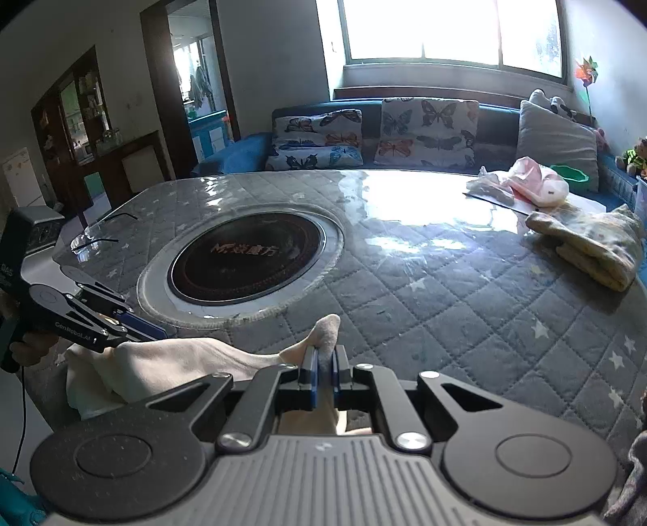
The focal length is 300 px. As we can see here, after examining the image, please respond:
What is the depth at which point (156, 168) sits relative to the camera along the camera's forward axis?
2564mm

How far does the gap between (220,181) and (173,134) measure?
7.732ft

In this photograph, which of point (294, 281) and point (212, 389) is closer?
point (212, 389)

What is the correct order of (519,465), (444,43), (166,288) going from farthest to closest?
(444,43)
(166,288)
(519,465)

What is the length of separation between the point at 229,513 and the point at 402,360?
225 mm

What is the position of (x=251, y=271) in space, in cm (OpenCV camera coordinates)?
(-9.4, -1.2, 38.3)

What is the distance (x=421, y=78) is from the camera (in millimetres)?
1978

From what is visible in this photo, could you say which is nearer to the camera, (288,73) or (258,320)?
(258,320)

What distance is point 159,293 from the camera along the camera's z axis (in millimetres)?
369

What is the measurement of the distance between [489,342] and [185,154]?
10.182 feet

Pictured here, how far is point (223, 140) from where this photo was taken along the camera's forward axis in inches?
136.14

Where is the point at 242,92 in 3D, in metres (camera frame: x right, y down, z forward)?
(-0.629, -1.459, 1.933)

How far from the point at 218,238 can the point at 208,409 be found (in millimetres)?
438

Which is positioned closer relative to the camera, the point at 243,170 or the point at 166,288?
the point at 166,288

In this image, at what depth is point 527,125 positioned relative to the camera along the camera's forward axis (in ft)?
4.333

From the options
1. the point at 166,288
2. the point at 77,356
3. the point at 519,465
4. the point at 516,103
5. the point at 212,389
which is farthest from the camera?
the point at 516,103

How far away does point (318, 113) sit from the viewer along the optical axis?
1.815m

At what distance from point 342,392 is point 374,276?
0.255m

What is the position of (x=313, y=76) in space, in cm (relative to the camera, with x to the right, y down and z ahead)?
(-6.6, -143.2, 175.9)

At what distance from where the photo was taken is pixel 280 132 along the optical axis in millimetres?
1842

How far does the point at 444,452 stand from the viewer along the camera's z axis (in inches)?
1.98

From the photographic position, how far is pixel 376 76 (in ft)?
6.827
